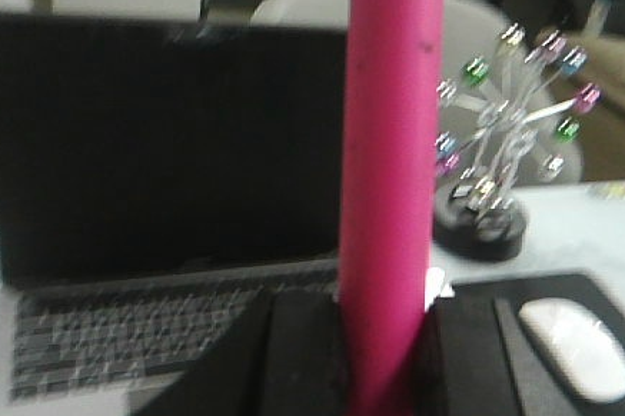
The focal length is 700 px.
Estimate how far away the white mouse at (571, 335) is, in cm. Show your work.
Actual size ≈ 11.0 cm
Edge pixels: (541, 299), (621, 396)
Size in the image = sqrt((621 - 541)^2 + (396 - 299)^2) = 126 px
Distance = focal length * actual size / size in the image = 700 * 11.0 / 126 = 61.1 cm
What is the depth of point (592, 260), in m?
0.74
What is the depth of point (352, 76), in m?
0.10
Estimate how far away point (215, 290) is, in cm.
58.4
